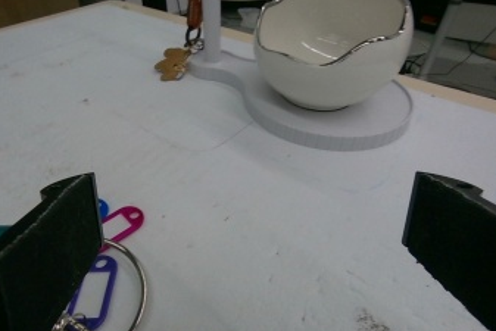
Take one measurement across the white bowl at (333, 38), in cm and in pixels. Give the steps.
Physical span ≈ 12.3 cm
Edges: (255, 52), (406, 52)
Span in pixels = 406 − 255 = 151 px
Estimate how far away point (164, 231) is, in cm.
21.6
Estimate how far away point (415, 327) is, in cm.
16.8
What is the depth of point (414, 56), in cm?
193.1
